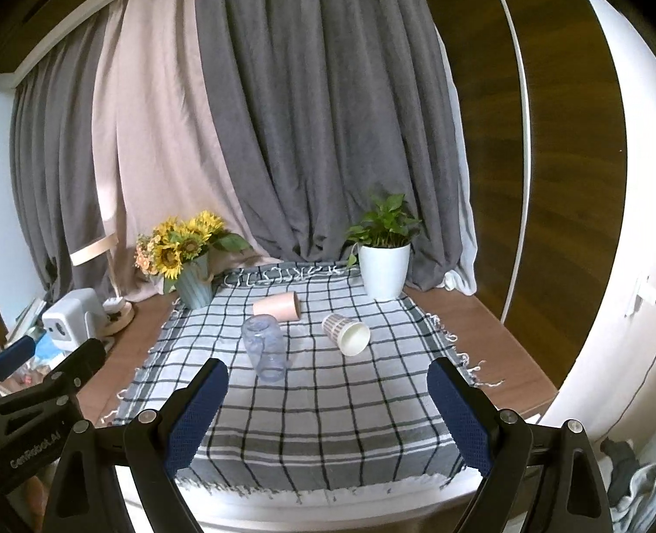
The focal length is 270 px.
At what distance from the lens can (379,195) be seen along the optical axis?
73.3cm

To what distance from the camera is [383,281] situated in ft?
2.239

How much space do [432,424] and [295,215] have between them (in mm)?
657

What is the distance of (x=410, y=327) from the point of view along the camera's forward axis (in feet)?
1.928

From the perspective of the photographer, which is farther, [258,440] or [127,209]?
[127,209]

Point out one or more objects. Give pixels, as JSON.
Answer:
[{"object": "clear cup", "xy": [266, 348]}]

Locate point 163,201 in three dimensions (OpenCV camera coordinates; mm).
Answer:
(-515, -215, 713)

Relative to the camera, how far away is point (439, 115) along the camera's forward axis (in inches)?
22.16

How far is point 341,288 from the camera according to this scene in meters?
0.786

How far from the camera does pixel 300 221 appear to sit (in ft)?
2.637

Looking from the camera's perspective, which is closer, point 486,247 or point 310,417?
point 310,417

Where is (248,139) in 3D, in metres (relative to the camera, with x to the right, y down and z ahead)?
(-0.215, -0.354, 0.657)

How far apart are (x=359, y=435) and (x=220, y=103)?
0.883 m

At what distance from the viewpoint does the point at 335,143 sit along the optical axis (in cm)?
72.2

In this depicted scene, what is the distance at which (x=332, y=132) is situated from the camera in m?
0.653

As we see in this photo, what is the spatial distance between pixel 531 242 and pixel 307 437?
1.867 feet

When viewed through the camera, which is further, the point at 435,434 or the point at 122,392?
the point at 122,392

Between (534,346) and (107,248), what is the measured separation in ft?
3.700
